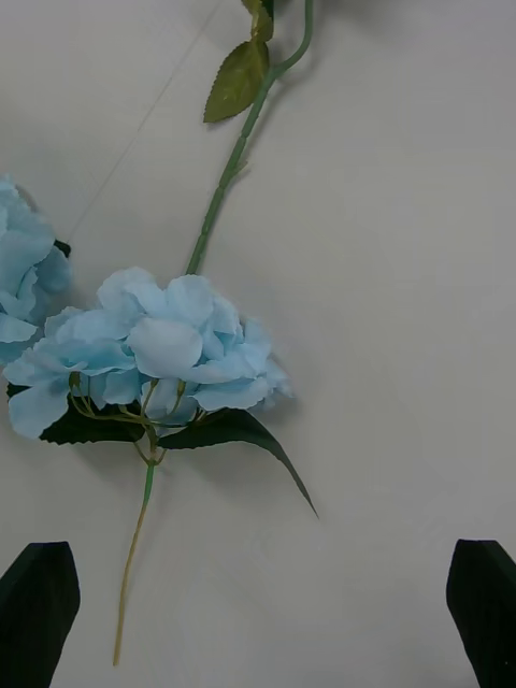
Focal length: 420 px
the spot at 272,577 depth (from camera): 282 mm
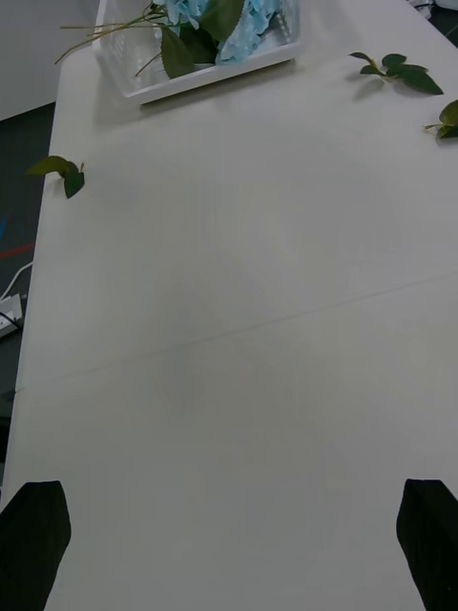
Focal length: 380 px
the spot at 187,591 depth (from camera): 319 mm
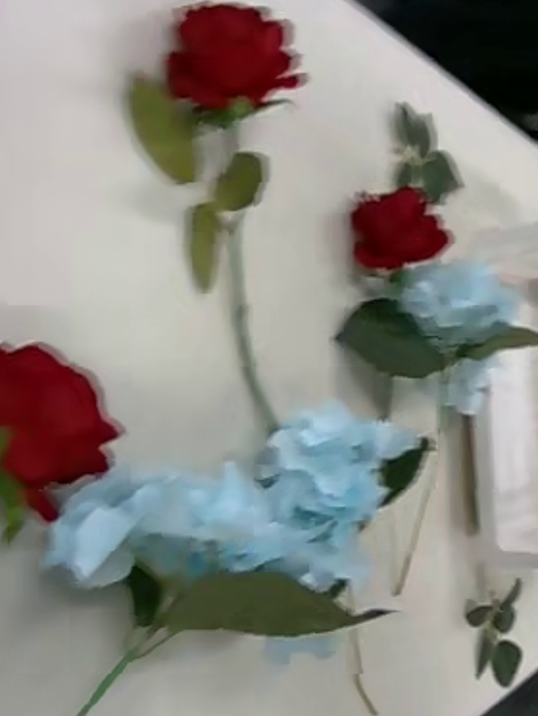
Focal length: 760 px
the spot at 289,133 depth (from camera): 629 mm
